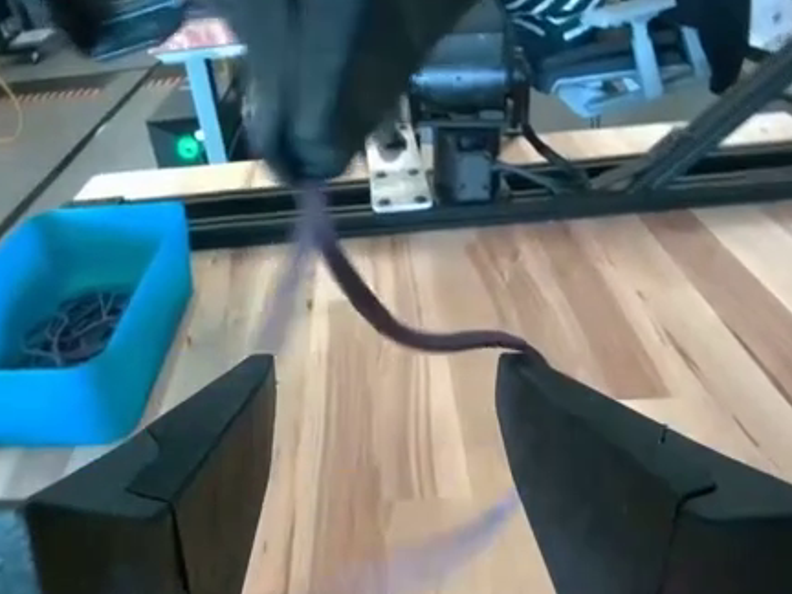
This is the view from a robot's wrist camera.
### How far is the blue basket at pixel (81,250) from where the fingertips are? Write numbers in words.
Forty-three centimetres

